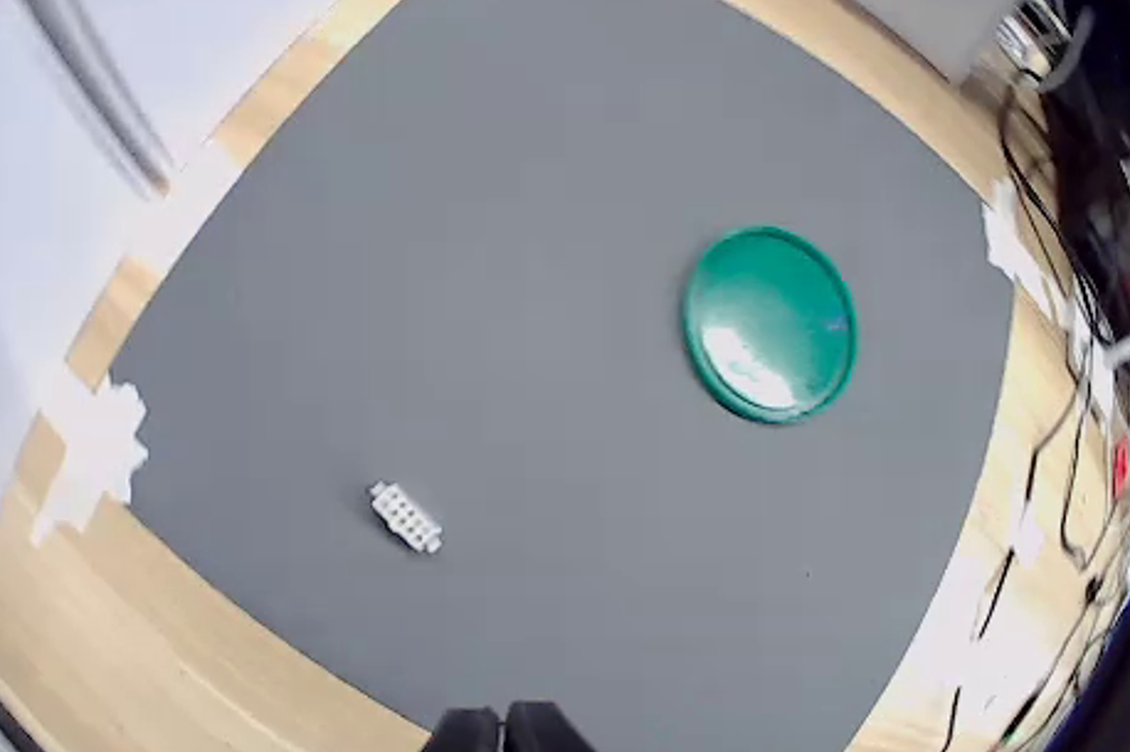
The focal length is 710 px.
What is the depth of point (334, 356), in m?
0.27
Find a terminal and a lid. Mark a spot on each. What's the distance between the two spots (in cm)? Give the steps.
Terminal: pixel (405, 514), depth ≈ 23.8 cm
Lid: pixel (771, 324), depth ≈ 27.6 cm
Gap across the image ≈ 16.2 cm
Depth gap = 27.6 − 23.8 = 3.8 cm
Distance = √(gap across the image² + depth gap²) = √(16.2² + 3.8²) = 16.6 cm
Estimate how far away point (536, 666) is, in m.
0.24
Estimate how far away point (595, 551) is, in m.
0.25
